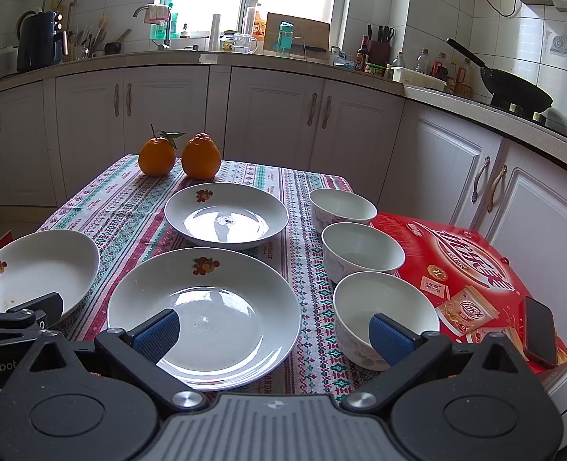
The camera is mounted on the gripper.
1. Tell me the distance from the camera to the spot at pixel (506, 99).
28.8 inches
2. Tell me the distance from the camera to the spot at pixel (152, 254).
14.1 inches
3. Tell me the distance from the camera to the spot at pixel (218, 157).
22.3 inches
4. Tell me the distance from the camera to the spot at pixel (84, 279).
10.8 inches
